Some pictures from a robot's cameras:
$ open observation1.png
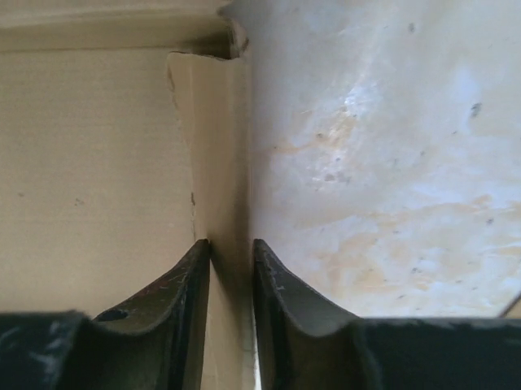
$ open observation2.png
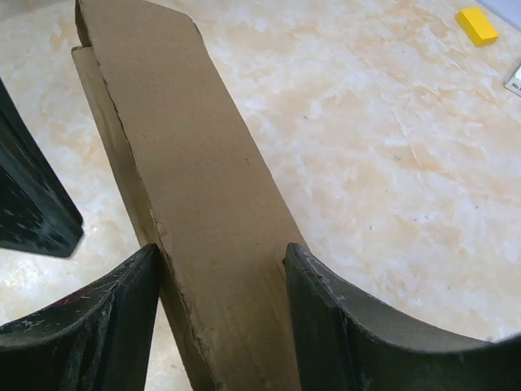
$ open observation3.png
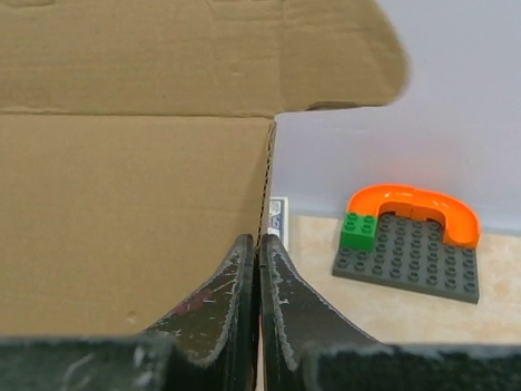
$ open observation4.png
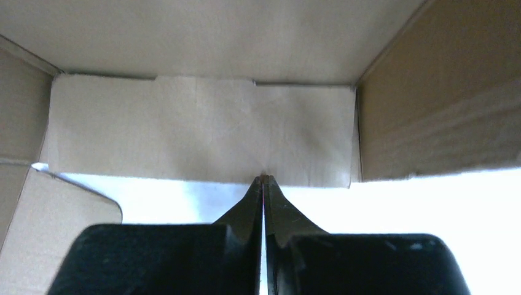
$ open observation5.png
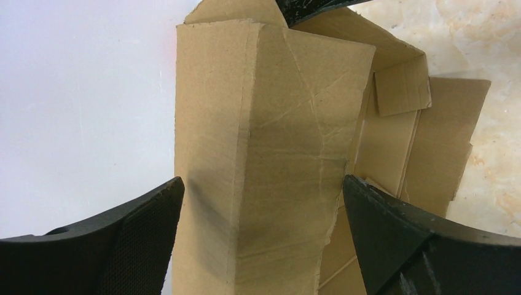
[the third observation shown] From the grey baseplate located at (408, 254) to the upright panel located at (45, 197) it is 13.4 inches.
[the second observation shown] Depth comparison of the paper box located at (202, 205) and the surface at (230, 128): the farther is the surface at (230, 128).
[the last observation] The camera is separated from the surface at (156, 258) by 4.3 inches.
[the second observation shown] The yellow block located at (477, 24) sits 18.9 inches from the camera.
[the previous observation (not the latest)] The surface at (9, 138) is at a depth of 5.5 inches.
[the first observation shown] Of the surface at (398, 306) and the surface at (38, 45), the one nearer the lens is the surface at (38, 45).
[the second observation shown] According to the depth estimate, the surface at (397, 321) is 3.2 inches from the camera.
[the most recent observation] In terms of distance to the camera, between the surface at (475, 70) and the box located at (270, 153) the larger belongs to the surface at (475, 70).
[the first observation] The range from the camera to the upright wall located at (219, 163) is 5.6 inches.
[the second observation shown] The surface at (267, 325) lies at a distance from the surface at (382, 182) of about 11.3 inches.
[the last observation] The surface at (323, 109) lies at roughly 5.0 inches from the camera.
